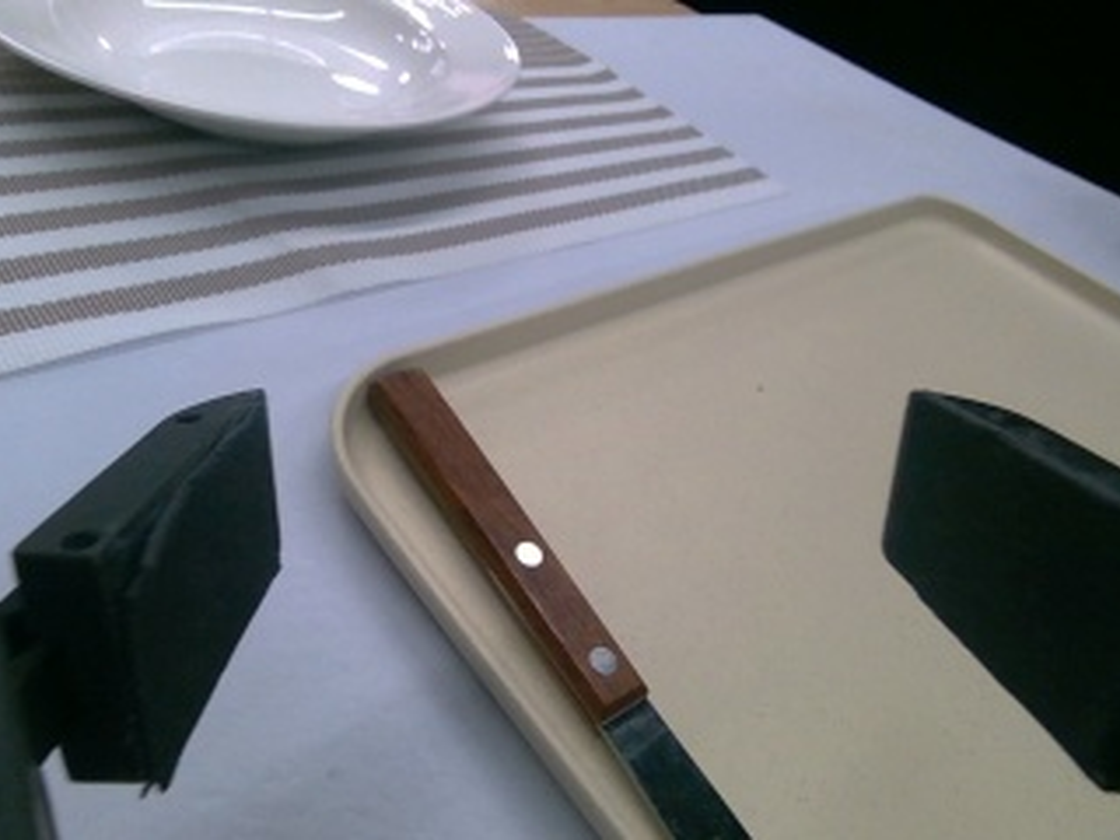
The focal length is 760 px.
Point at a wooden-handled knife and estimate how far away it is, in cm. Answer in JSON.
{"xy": [484, 516], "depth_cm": 17.0}
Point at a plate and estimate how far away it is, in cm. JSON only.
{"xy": [288, 71], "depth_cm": 33.0}
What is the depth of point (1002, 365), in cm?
30.7
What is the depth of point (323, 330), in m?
0.224
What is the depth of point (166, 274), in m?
0.225
